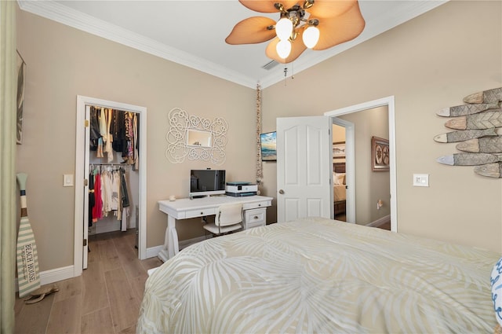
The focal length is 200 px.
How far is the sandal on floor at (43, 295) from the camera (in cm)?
183.9
